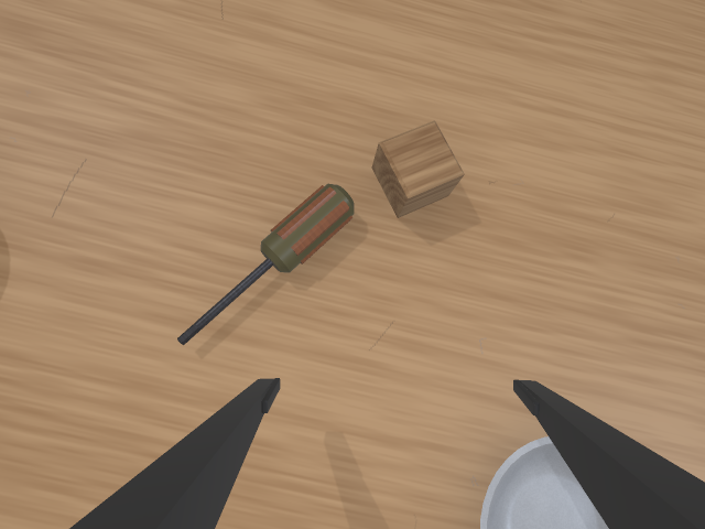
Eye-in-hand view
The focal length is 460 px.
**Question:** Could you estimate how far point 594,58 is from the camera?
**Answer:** 27.3 cm

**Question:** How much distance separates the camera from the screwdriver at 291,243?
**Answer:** 21.2 cm

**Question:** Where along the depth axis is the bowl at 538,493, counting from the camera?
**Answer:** 21.0 cm

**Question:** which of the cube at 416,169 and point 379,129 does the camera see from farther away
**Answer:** point 379,129

